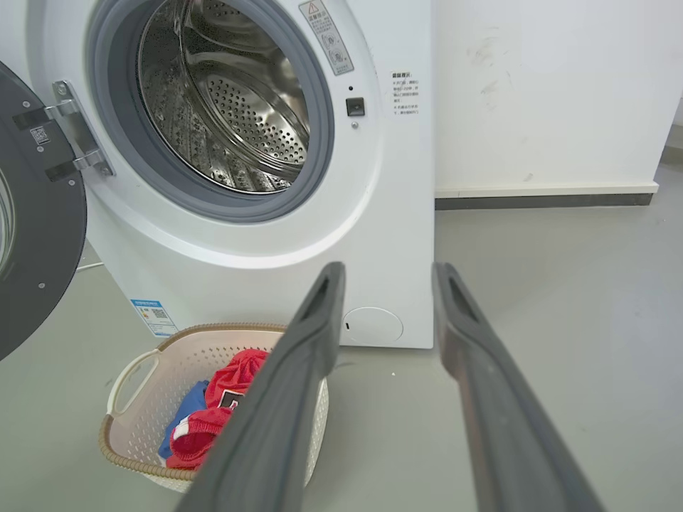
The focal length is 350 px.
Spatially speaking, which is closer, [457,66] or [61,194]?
[61,194]

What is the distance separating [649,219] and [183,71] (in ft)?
4.26

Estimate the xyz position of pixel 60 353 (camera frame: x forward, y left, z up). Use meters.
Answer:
(0.882, 0.658, -0.229)

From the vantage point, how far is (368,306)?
62.6 centimetres

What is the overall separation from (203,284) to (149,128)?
0.902 ft

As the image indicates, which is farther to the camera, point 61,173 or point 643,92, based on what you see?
point 643,92

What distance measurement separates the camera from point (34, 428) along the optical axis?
720mm

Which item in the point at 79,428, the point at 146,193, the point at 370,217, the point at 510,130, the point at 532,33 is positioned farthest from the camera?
the point at 510,130

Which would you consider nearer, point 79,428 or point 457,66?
point 79,428

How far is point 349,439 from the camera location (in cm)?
59.0

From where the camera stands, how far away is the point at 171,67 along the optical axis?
2.604 feet

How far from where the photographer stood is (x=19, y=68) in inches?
19.29

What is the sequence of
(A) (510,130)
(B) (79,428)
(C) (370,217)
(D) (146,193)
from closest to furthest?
(C) (370,217)
(D) (146,193)
(B) (79,428)
(A) (510,130)

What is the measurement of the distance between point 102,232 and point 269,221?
30.5 centimetres

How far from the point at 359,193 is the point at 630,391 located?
586 mm

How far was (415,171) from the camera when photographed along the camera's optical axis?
0.45m

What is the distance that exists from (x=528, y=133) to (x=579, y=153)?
0.17m

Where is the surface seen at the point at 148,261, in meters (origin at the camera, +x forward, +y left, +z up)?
(0.666, 0.345, -0.009)

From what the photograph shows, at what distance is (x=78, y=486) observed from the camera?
1.996 ft

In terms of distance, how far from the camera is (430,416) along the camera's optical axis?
0.59 metres

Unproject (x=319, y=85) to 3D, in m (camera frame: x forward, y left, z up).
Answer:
(0.433, 0.027, 0.210)

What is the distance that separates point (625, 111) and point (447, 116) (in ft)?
1.58

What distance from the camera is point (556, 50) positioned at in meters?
0.82
